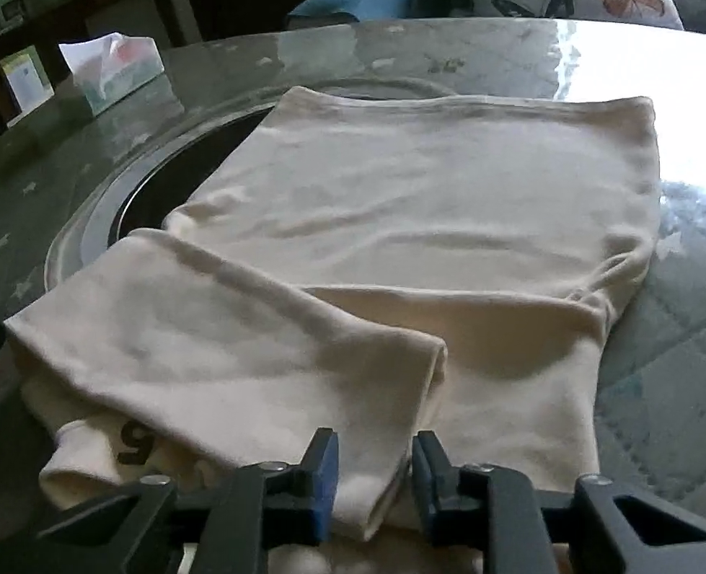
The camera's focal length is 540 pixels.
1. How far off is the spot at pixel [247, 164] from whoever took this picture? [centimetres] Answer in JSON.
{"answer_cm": 36.8}
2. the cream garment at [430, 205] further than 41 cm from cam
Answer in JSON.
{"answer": false}
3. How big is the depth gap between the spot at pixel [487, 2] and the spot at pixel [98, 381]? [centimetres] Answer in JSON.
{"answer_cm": 111.6}
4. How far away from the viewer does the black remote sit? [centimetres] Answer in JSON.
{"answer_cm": null}
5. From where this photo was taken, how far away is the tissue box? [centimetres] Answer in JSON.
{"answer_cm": 57.2}
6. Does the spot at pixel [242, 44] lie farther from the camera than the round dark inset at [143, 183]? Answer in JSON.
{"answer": true}
